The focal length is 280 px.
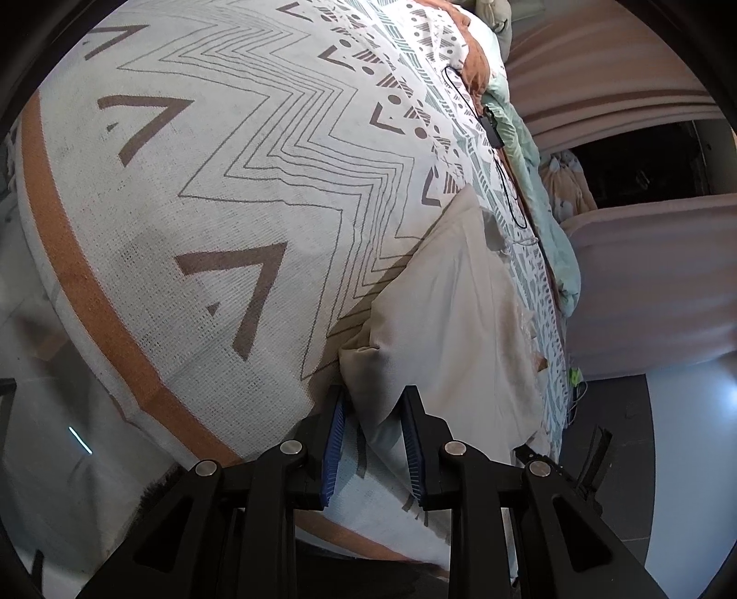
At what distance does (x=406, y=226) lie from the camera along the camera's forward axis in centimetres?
18.3

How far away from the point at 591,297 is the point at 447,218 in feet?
5.925

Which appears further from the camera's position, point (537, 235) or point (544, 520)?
point (537, 235)

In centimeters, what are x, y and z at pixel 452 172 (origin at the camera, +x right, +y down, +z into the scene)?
(9.4, -17.0, 28.6)

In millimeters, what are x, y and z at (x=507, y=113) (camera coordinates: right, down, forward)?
(528, -798, 782)

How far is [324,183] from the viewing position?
132 millimetres

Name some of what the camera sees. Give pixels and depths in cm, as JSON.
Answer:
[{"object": "bed", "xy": [193, 194], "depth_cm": 7.7}]

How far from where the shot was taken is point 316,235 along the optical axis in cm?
12.1

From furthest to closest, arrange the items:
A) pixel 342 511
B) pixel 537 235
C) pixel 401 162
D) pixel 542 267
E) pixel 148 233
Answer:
1. pixel 537 235
2. pixel 542 267
3. pixel 401 162
4. pixel 342 511
5. pixel 148 233

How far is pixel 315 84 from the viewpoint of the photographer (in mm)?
141

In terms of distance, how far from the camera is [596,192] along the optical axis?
1.218 meters

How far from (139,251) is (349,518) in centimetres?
13.9

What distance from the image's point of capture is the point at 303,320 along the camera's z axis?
0.357 feet

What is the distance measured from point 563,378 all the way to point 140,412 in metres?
1.200

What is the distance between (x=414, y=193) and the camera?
201 millimetres

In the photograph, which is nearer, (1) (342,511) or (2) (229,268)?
(2) (229,268)

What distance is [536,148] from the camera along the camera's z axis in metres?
1.008

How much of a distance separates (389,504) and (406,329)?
9.5cm
